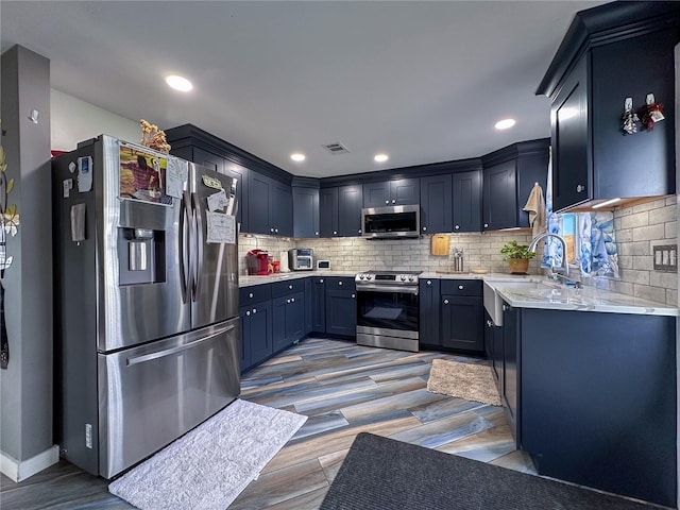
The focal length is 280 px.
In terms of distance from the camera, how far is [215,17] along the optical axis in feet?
4.48

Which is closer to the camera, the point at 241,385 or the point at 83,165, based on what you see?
the point at 83,165

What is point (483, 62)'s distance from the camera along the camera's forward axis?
5.63ft

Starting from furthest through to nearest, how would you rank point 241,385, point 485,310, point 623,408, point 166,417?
1. point 485,310
2. point 241,385
3. point 166,417
4. point 623,408

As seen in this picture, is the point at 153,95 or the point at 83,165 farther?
the point at 153,95

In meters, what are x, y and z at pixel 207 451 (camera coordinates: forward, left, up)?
(1.72, 0.81, -1.20)

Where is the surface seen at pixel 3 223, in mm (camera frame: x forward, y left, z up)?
(1562, 1872, 175)

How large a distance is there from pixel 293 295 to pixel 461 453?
2398 mm

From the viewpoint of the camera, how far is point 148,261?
1.67 metres

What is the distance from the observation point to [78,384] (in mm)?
1559

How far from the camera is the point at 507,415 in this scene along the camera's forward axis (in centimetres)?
192

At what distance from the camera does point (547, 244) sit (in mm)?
2742

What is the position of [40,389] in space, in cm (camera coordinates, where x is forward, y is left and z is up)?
(159, 170, -76)

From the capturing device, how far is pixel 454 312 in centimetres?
330

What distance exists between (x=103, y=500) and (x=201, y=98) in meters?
2.46

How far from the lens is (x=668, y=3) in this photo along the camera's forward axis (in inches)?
50.4

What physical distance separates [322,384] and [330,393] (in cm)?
20

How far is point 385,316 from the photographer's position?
3609 millimetres

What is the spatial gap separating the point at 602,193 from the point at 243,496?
2377 mm

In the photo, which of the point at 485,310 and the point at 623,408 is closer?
the point at 623,408

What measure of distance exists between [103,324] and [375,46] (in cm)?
210

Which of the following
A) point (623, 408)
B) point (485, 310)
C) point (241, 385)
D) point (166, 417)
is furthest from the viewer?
point (485, 310)

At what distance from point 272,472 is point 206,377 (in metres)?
0.79
